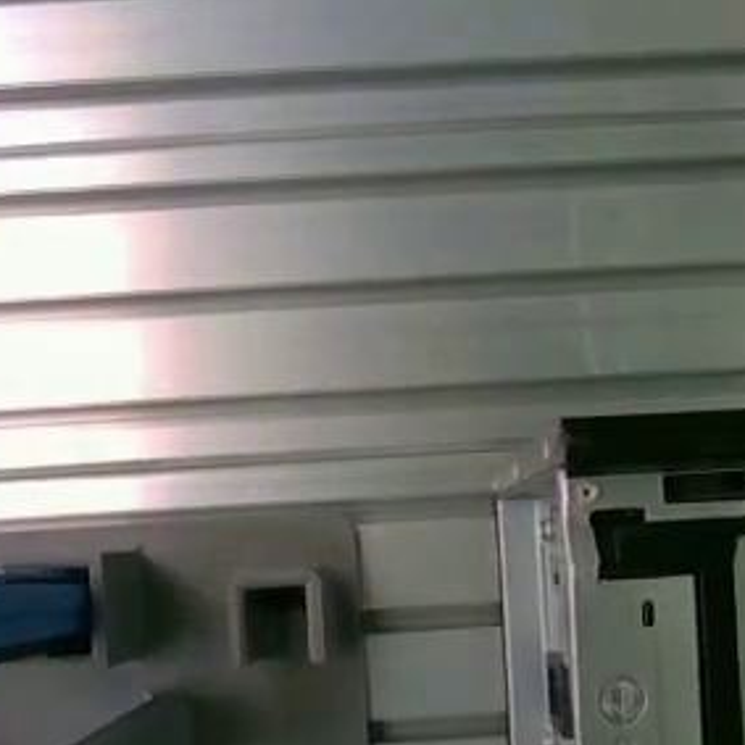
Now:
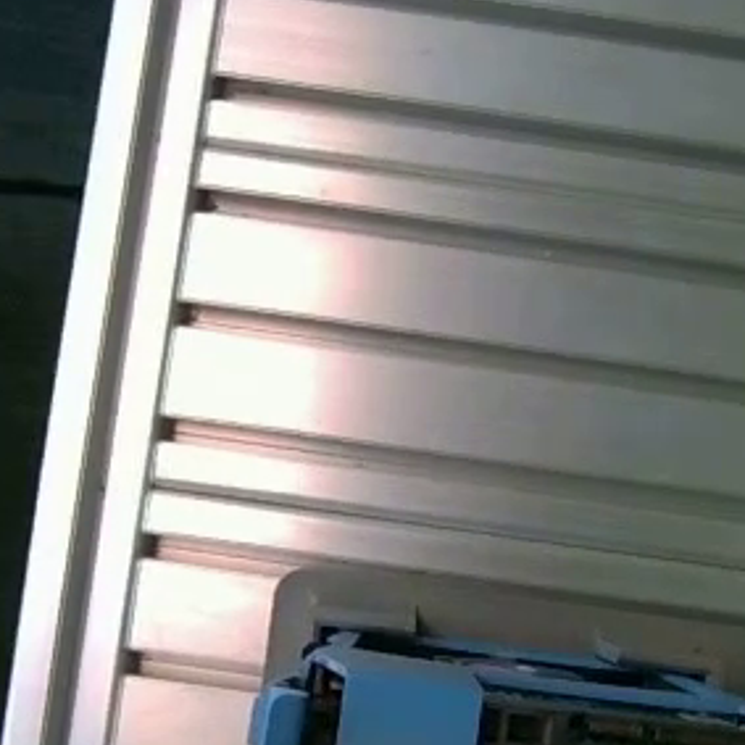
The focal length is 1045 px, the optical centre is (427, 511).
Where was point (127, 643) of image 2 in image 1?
out of view
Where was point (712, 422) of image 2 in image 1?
[125, 338]
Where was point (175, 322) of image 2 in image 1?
out of view
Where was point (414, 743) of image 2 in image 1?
out of view
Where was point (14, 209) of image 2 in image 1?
out of view
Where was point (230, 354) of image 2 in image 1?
out of view
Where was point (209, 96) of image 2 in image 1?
out of view
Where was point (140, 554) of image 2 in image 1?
out of view
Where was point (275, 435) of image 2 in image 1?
out of view
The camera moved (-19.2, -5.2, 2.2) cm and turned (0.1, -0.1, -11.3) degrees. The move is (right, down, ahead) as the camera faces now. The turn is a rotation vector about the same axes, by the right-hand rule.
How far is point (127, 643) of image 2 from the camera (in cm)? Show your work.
Same point in image 1: out of view, so can't triangulate
Estimated depth: about 35.2 cm
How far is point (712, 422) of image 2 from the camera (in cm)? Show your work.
Same point in image 1: (125, 338)
Lens distortion: small
Without the rotation = (125, 338) rotated by (-0.1, 0.1, 11.3) degrees = (167, 284)
Shift in x = 167 - 712 = -545 px
Pixels from centre = 167 - 427 = -260 px
Depth = (focal length * move right - pixels from centre * move ahead) / shift = (1045 * (-19.2) - (-260) * 2.2) / (-545) = (-20064 - (-572)) / (-545) = -19492 / (-545) = 35.8 cm
